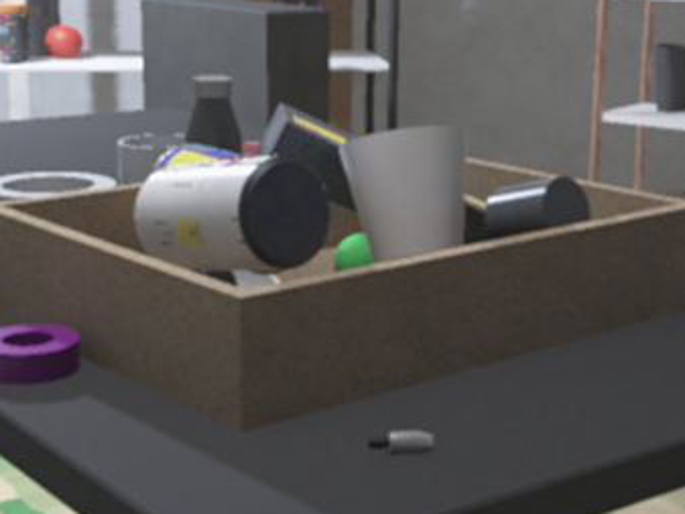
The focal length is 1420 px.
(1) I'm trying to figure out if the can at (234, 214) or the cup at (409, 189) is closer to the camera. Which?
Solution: The can
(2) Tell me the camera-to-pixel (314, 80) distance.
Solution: 2.242 m
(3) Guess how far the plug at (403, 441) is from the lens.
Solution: 0.723 m
